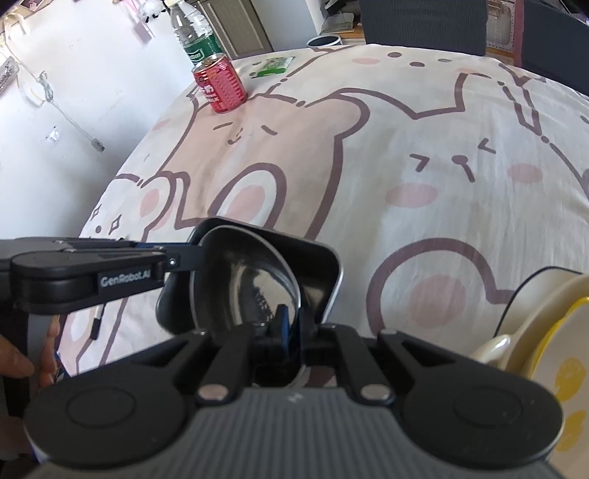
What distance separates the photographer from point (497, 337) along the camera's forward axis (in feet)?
0.37

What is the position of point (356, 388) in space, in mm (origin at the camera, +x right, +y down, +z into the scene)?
(14, 31, 57)

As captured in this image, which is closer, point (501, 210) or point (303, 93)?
point (501, 210)

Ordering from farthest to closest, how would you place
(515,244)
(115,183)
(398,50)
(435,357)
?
(115,183), (398,50), (515,244), (435,357)

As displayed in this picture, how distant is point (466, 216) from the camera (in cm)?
21.3

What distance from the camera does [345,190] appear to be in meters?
0.27

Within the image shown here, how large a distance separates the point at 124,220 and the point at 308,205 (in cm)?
29.7

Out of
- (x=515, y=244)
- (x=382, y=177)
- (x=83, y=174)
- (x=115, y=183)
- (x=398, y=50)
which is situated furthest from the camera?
(x=83, y=174)

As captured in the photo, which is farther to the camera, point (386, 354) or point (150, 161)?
point (150, 161)

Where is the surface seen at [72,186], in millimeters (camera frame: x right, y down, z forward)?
(-749, -223, 686)

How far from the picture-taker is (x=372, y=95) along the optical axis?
0.32 m

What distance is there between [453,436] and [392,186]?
0.24 metres

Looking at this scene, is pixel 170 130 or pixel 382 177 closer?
pixel 382 177

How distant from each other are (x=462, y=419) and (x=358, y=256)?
0.633 feet

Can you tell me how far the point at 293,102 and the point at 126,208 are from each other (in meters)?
0.31

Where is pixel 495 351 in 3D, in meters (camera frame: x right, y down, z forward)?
(0.105, 0.051, 0.109)

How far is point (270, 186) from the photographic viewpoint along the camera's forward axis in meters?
0.30

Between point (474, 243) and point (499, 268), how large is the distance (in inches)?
1.27

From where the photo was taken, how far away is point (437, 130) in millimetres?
262

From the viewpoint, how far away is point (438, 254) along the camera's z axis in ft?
0.68

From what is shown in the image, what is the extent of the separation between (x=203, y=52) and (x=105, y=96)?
0.63 meters

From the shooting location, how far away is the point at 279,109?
36.1cm

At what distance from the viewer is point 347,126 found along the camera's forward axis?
30.4 centimetres
